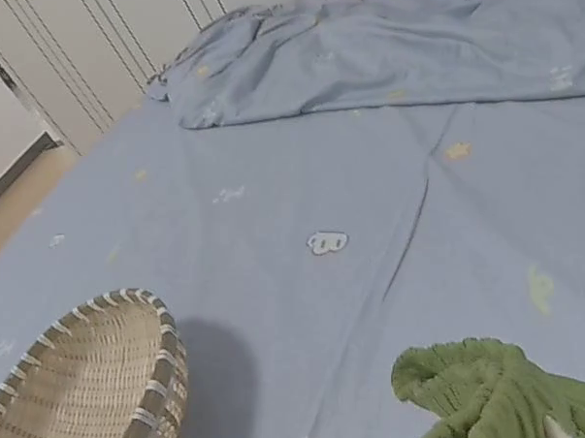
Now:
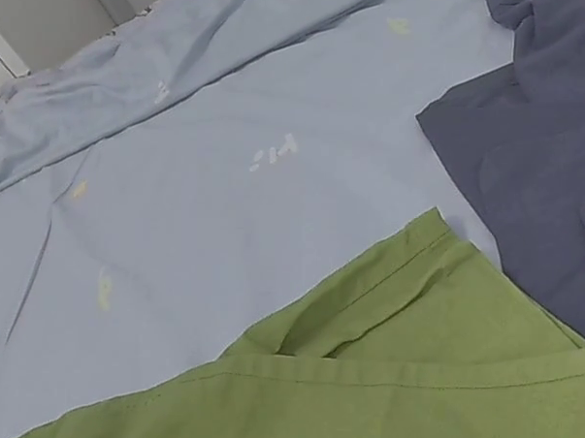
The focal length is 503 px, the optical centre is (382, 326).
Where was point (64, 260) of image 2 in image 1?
[461, 230]
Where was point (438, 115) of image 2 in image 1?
out of view
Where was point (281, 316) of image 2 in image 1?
out of view
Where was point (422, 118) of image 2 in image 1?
out of view
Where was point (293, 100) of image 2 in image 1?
out of view
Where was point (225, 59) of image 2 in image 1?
out of view
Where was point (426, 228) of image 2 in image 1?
out of view
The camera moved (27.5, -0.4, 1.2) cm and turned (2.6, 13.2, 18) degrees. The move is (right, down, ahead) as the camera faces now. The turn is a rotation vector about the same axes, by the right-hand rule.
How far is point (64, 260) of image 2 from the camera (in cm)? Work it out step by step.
Same point in image 1: (461, 230)
Lens distortion: too large to triangulate
Depth by eye ≈ 47.7 cm
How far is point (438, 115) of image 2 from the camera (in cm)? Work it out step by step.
Same point in image 1: out of view, so can't triangulate
Depth by eye ≈ 38.8 cm
